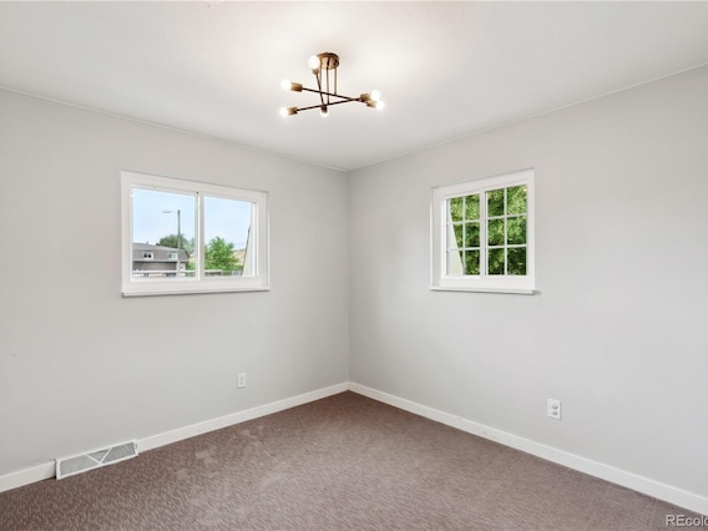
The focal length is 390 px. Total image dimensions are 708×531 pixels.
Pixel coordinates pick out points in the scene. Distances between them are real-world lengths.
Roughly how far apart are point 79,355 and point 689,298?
3763mm

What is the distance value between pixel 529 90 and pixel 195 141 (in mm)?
2478

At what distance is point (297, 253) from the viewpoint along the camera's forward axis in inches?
151

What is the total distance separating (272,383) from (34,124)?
2.64 metres

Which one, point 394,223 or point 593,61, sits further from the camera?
point 394,223

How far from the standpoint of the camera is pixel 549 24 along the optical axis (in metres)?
1.79

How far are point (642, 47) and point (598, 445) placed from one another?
7.62 ft

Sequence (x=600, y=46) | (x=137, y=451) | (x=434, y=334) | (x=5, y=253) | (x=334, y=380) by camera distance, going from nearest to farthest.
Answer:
(x=600, y=46) → (x=5, y=253) → (x=137, y=451) → (x=434, y=334) → (x=334, y=380)

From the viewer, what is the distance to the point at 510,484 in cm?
242

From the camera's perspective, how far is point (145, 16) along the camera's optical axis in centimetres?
169

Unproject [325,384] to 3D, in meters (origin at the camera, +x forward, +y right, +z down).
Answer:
(4.06, -0.30, 1.25)

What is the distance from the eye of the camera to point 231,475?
8.20 ft

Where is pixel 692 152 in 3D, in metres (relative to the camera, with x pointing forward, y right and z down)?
(2.19, 1.89, -0.63)

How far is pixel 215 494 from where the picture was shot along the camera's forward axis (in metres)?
2.29

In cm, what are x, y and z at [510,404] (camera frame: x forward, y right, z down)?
(294, 118, 105)

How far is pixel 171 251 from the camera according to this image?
308 centimetres

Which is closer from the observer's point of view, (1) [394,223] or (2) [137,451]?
(2) [137,451]

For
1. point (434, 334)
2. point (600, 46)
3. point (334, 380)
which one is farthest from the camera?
point (334, 380)

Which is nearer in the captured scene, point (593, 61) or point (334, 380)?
point (593, 61)

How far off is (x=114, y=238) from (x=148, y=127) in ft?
2.86

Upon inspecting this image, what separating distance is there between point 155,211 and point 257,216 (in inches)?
34.7

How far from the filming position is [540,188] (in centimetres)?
281

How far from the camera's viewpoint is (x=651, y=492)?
229 centimetres
